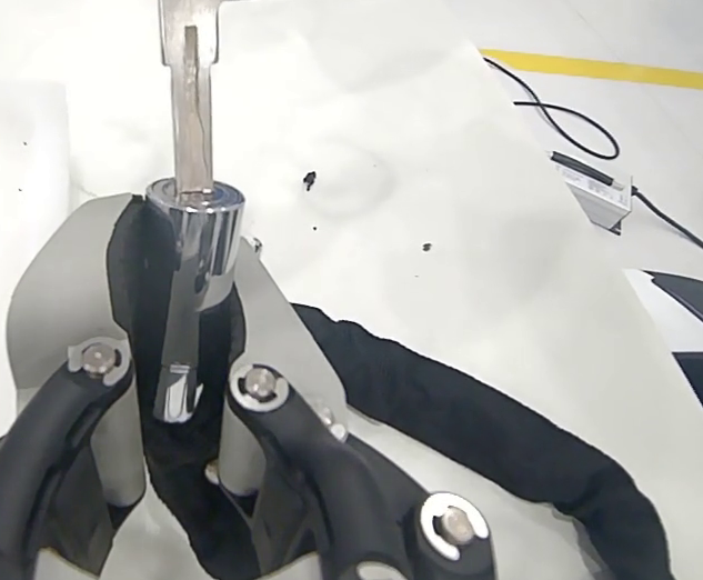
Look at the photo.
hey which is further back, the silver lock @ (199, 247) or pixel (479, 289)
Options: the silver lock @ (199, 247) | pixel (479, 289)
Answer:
pixel (479, 289)
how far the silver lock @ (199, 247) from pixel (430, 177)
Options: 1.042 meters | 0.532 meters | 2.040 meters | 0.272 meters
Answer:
0.272 meters
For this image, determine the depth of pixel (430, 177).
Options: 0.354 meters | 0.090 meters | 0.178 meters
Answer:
0.354 meters
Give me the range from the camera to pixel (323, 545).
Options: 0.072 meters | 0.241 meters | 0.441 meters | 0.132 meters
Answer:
0.072 meters
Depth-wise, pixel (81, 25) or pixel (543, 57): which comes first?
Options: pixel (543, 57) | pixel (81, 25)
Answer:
pixel (81, 25)
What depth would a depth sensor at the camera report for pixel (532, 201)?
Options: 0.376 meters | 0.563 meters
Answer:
0.376 meters
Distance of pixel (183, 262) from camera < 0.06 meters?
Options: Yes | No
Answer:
No
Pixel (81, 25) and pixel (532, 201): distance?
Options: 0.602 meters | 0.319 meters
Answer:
0.319 meters
